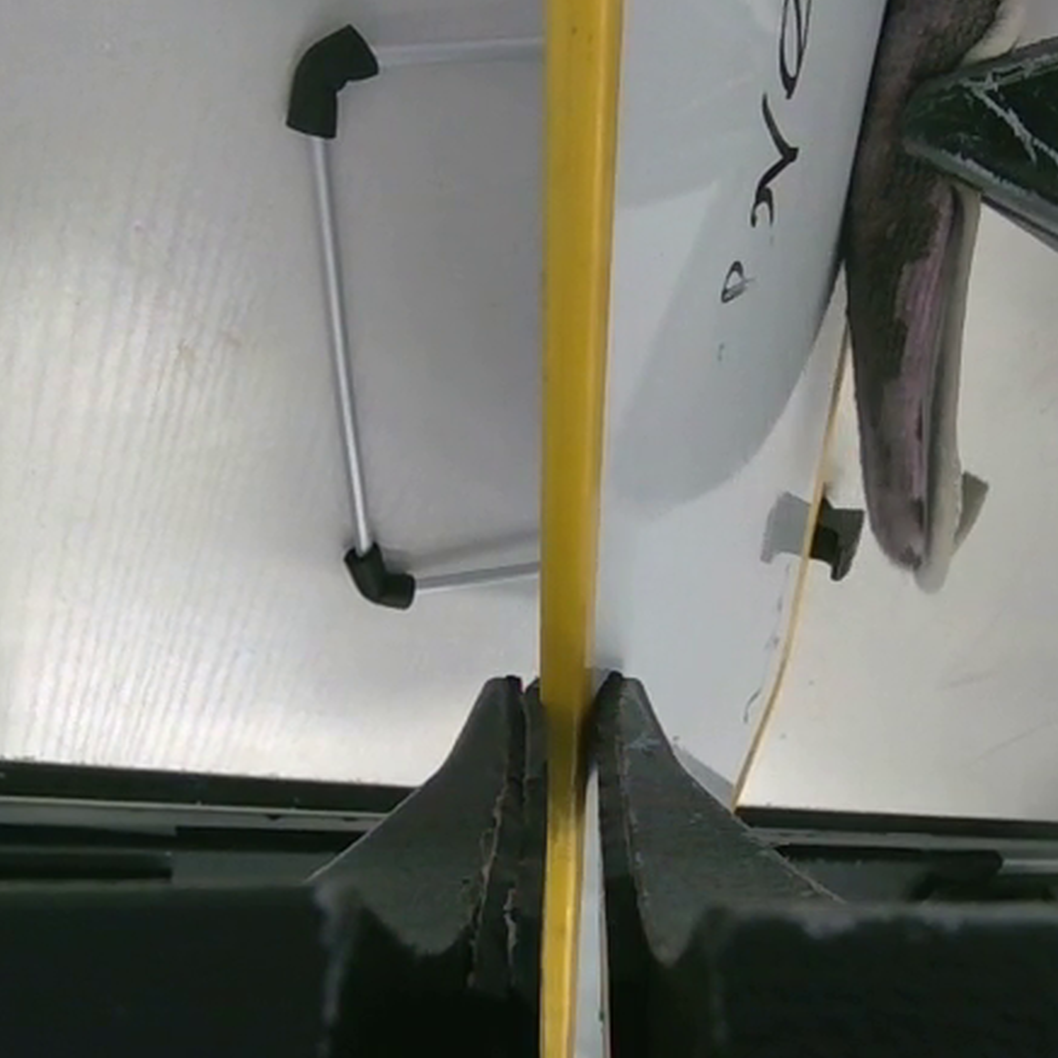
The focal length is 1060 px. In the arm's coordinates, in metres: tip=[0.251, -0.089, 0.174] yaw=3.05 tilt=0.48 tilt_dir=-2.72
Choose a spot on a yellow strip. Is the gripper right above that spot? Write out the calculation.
Yellow strip: at (565, 349)
Where the gripper would land: (329, 301)
Gap right in the image ≈ -0.011 m (measured parallel to the ground, though from here the point appears right of the landing spot)
Gap up in the image ≈ 0.064 m (measured parallel to the ground, though from here the point appears below the landing spot)
Image right, in the arm's axes = (cos(yaw), sin(yaw)) = (cos(3.05), sin(3.05)) = (-0.996, 0.091)
Image up, in the arm's axes = (-sin(yaw), cos(yaw)) = (-0.091, -0.996)
Move = gap right × image right + gap up × image up = -0.011 × (-0.996, 0.091) + 0.064 × (-0.091, -0.996) = (0.005, -0.065) m
Target = tip + move = (0.251, -0.089) + (0.005, -0.065) = (0.256, -0.154) m
Distance to move = √(0.005² + (-0.065)²) = 0.065 m
Lined up (within 0.02 m)? 0.065 ≥ 0.02, so no
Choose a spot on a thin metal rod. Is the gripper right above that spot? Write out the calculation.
Thin metal rod: at (323, 173)
Where the gripper would land: (329, 301)
Gap right in the image ≈ 0.003 m
Gap up in the image ≈ 0.030 m
Image right, in the arm's axes = (cos(yaw), sin(yaw)) = (cos(3.05), sin(3.05)) = (-0.996, 0.091)
Image up, in the arm's axes = (-sin(yaw), cos(yaw)) = (-0.091, -0.996)
Move = gap right × image right + gap up × image up = 0.003 × (-0.996, 0.091) + 0.030 × (-0.091, -0.996) = (-0.006, -0.030) m
Target = tip + move = (0.251, -0.089) + (-0.006, -0.030) = (0.245, -0.119) m
Distance to move = √((-0.006)² + (-0.030)²) = 0.031 m
Lined up (within 0.02 m)? 0.031 ≥ 0.02, so no
